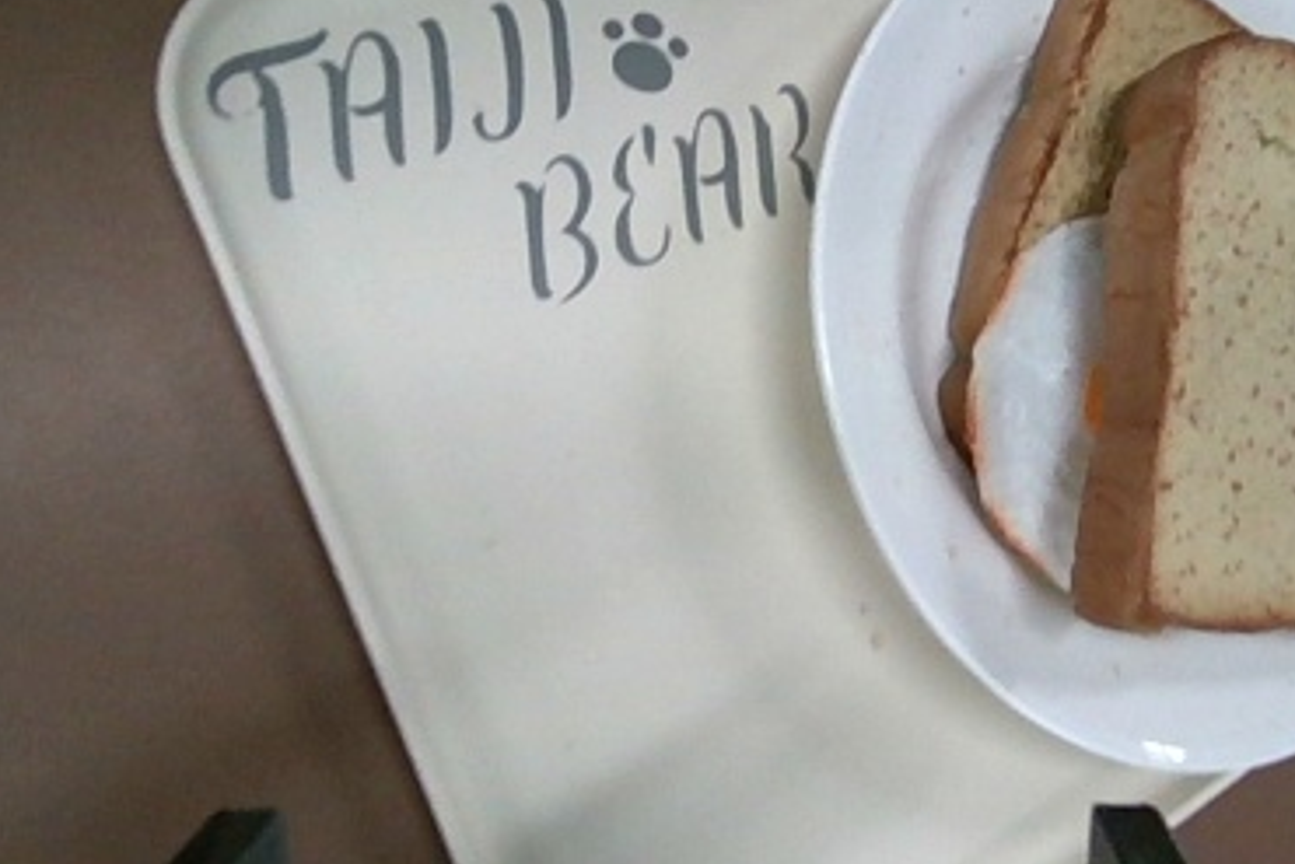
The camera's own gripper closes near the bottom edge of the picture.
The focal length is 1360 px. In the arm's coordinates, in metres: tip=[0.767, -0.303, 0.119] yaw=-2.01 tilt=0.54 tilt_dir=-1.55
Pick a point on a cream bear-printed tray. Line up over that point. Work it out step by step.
Cream bear-printed tray: pixel (498, 148)
Going straight down, the gripper lands at: (438, 715)
Offset right in the image ≈ 0.011 m
Offset up in the image ≈ 0.119 m
Image right, in the arm's axes = (cos(yaw), sin(yaw)) = (cos(-2.01), sin(-2.01)) = (-0.425, -0.905)
Image up, in the arm's axes = (-sin(yaw), cos(yaw)) = (0.905, -0.425)
Move = offset right × image right + offset up × image up = 0.011 × (-0.425, -0.905) + 0.119 × (0.905, -0.425) = (0.103, -0.061) m
Target = tip + move = (0.767, -0.303) + (0.103, -0.061) = (0.870, -0.364) m
Distance to move = √(0.103² + (-0.061)²) = 0.120 m
Lined up before the move (within 0.02 m)? 0.120 ≥ 0.02, so no
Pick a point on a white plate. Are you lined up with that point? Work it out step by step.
White plate: pixel (1181, 701)
Going straight down, the gripper lands at: (438, 715)
Offset right in the image ≈ 0.175 m
Offset up in the image ≈ -0.008 m
Image right, in the arm's axes = (cos(yaw), sin(yaw)) = (cos(-2.01), sin(-2.01)) = (-0.425, -0.905)
Image up, in the arm's axes = (-sin(yaw), cos(yaw)) = (0.905, -0.425)
Move = offset right × image right + offset up × image up = 0.175 × (-0.425, -0.905) + (-0.008) × (0.905, -0.425) = (-0.082, -0.155) m
Target = tip + move = (0.767, -0.303) + (-0.082, -0.155) = (0.685, -0.458) m
Distance to move = √((-0.082)² + (-0.155)²) = 0.175 m
Lined up (within 0.02 m)? 0.175 ≥ 0.02, so no
